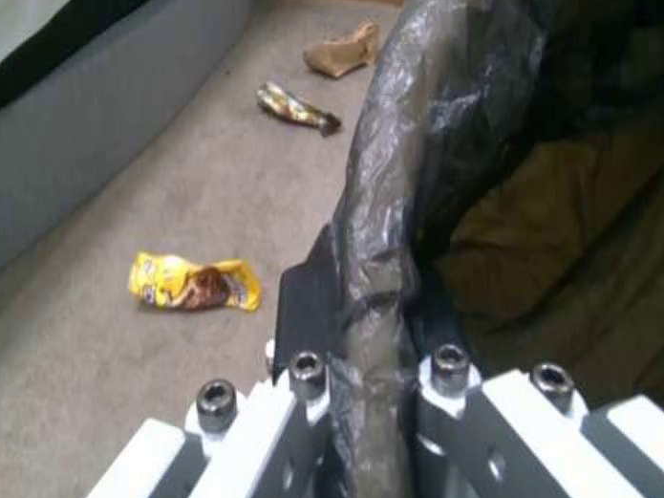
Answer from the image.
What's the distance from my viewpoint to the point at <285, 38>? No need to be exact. about 119 centimetres
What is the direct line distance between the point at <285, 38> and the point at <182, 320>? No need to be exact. about 74 centimetres
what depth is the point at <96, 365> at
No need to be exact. about 58 centimetres
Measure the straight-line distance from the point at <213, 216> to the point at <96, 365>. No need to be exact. about 26 centimetres
